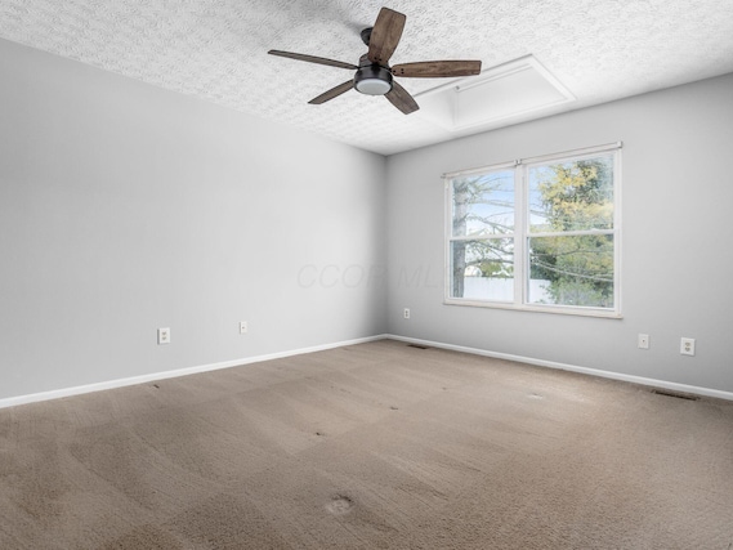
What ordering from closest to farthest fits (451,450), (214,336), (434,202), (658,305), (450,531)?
(450,531)
(451,450)
(658,305)
(214,336)
(434,202)

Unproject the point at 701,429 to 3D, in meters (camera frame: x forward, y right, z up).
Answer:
(2.36, 2.07, -0.95)

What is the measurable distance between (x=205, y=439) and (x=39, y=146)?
7.98ft

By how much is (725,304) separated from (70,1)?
4.87 meters

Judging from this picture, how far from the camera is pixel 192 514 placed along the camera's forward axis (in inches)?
62.6

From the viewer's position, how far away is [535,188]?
404cm

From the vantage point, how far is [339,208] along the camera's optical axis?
4898 mm

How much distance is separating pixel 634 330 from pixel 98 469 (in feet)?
12.9

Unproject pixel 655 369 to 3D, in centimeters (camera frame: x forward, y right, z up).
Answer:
(325, 244, -79)

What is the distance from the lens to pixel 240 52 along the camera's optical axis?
2832 mm

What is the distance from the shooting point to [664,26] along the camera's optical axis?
2402 millimetres

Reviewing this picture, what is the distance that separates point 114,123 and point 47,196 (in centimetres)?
77

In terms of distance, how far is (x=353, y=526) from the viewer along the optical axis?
151 cm

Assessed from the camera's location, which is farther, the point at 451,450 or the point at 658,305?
the point at 658,305

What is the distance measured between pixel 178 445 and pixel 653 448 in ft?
8.62

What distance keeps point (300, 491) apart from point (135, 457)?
0.95 metres

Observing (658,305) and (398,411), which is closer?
(398,411)

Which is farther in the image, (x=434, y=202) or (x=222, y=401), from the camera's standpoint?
(x=434, y=202)

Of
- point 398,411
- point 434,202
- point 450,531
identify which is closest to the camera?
point 450,531

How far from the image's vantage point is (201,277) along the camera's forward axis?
3.73m

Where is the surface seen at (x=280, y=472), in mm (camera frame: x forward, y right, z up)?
(1915, -416, -955)

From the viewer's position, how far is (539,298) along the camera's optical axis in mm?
4008

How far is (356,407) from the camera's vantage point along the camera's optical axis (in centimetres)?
279
